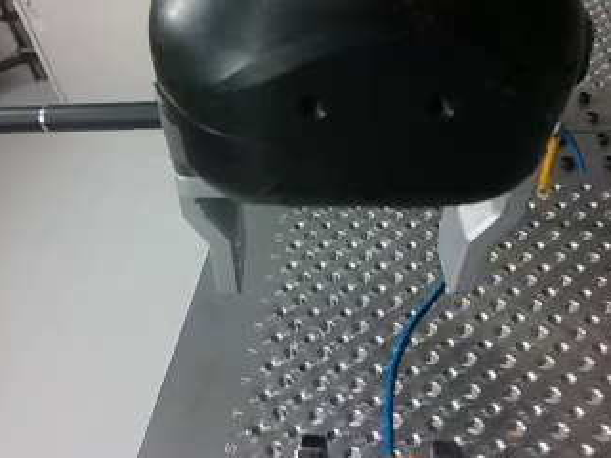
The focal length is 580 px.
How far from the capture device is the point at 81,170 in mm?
1789

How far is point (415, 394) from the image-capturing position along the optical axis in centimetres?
31.1

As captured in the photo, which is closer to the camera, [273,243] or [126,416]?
[273,243]

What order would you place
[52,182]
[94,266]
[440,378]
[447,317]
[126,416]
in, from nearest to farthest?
[440,378]
[447,317]
[126,416]
[94,266]
[52,182]

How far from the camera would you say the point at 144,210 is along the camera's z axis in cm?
162.4

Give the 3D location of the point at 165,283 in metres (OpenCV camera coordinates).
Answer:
(-0.346, 0.134, 1.425)

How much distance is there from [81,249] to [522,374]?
1.421m

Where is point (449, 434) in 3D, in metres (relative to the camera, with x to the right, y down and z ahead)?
(0.073, 0.103, 0.292)

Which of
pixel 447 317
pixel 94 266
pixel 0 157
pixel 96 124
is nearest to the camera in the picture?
pixel 447 317

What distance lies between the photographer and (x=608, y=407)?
0.292 m

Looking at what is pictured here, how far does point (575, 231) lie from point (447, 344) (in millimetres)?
126

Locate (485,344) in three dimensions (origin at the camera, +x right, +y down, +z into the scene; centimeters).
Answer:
(10.3, 6.6, 33.1)

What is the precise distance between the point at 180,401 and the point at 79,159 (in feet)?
5.488

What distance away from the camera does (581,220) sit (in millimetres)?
393

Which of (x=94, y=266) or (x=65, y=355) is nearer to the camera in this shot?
(x=65, y=355)

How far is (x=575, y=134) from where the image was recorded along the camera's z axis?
0.464 meters

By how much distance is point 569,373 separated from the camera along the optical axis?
31.0 centimetres

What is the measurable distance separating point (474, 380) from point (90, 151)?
176.2cm

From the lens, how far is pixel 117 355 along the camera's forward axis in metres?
1.278

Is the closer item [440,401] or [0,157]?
[440,401]

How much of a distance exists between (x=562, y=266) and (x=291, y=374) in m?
0.182

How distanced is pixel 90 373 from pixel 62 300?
0.818 feet

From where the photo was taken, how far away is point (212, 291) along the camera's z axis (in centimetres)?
38.5
